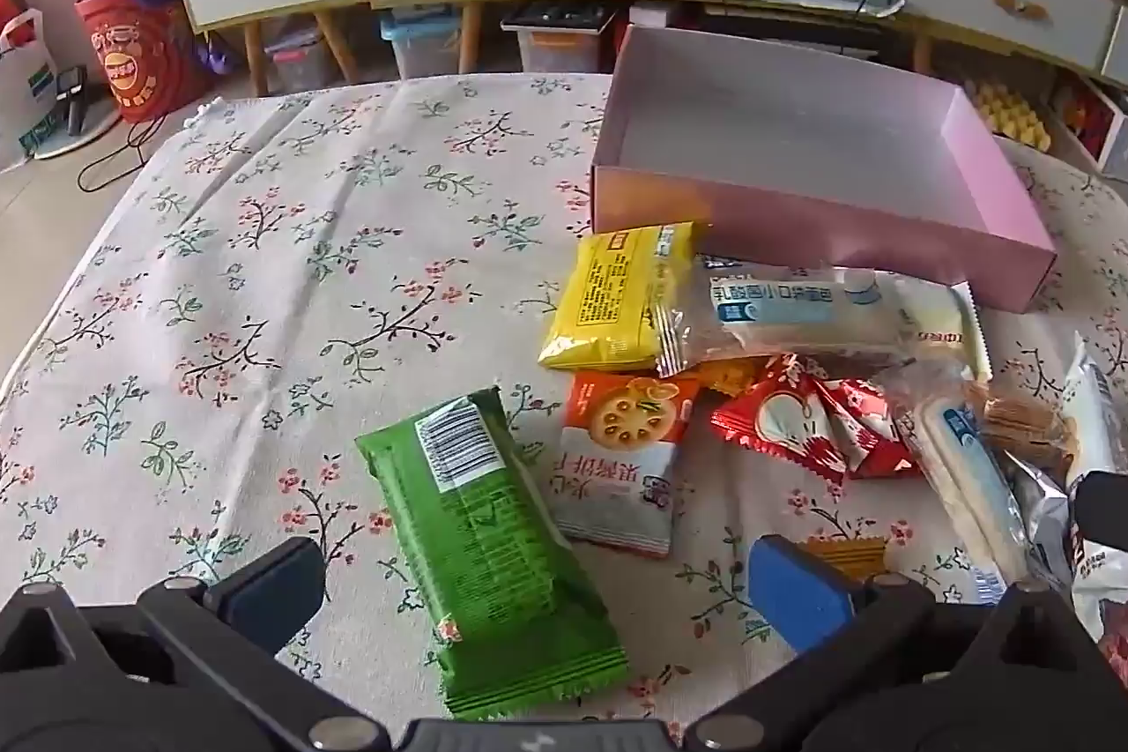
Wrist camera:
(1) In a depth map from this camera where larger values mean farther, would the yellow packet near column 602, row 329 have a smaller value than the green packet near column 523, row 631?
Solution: no
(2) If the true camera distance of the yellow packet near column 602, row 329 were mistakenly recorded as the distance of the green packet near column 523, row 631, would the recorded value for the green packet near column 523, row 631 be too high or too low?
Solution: too high
